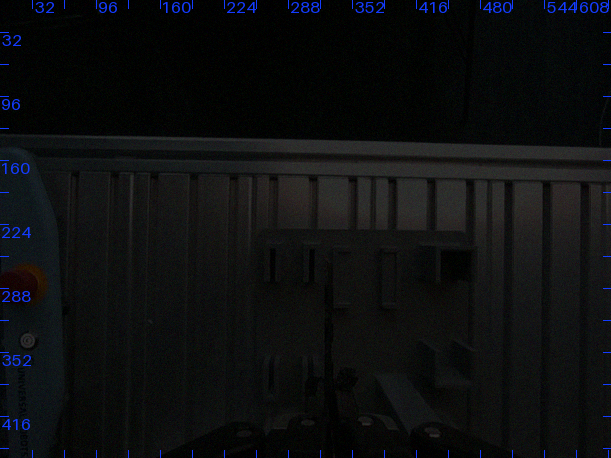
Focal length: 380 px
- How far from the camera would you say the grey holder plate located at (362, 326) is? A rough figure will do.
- 37cm
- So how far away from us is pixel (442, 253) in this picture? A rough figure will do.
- 37cm
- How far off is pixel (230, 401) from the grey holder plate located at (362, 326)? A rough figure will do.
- 15cm
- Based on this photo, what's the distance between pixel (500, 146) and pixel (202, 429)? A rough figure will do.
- 41cm
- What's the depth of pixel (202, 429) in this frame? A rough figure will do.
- 37cm
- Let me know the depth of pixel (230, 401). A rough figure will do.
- 37cm
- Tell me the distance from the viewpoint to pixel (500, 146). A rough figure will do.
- 38cm
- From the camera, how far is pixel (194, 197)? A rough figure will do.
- 38cm
